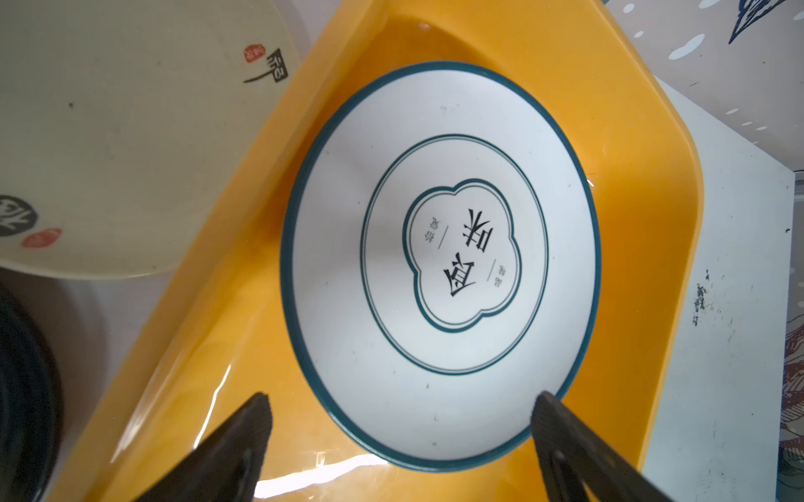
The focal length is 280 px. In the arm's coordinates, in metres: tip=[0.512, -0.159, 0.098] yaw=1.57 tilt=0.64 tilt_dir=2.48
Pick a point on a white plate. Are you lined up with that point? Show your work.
White plate: pixel (439, 260)
Spot straight below the gripper: (368, 373)
Error right in the image ≈ 0.041 m
Error up in the image ≈ 0.044 m
Image right, in the arm's axes = (cos(yaw), sin(yaw)) = (cos(1.57), sin(1.57)) = (0.001, 1.000)
Image up, in the arm's axes = (-sin(yaw), cos(yaw)) = (-1.000, 0.001)
Move = error right × image right + error up × image up = 0.041 × (0.001, 1.000) + 0.044 × (-1.000, 0.001) = (-0.044, 0.041) m
Goal = tip + move = (0.512, -0.159) + (-0.044, 0.041) = (0.468, -0.118) m
Distance to move = √((-0.044)² + 0.041²) = 0.060 m
Lined up (within 0.02 m)? 0.060 ≥ 0.02, so no
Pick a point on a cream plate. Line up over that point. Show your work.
Cream plate: pixel (130, 152)
Spot straight below the gripper: (368, 373)
Error right in the image ≈ -0.096 m
Error up in the image ≈ 0.092 m
Image right, in the arm's axes = (cos(yaw), sin(yaw)) = (cos(1.57), sin(1.57)) = (0.001, 1.000)
Image up, in the arm's axes = (-sin(yaw), cos(yaw)) = (-1.000, 0.001)
Move = error right × image right + error up × image up = -0.096 × (0.001, 1.000) + 0.092 × (-1.000, 0.001) = (-0.092, -0.096) m
Goal = tip + move = (0.512, -0.159) + (-0.092, -0.096) = (0.420, -0.255) m
Distance to move = √((-0.092)² + (-0.096)²) = 0.133 m
Already lined up (within 0.02 m)? 0.133 ≥ 0.02, so no
